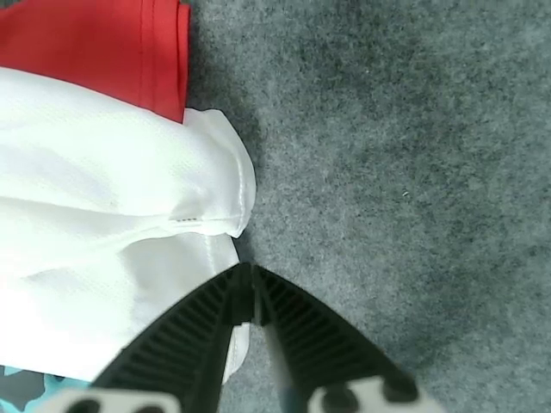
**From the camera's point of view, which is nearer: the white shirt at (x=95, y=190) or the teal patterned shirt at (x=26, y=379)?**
The white shirt, it seems.

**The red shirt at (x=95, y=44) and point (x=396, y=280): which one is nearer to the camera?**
Should be the red shirt at (x=95, y=44).

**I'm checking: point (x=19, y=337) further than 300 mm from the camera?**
no

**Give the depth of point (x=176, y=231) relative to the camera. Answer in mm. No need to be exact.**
That's 164 mm.

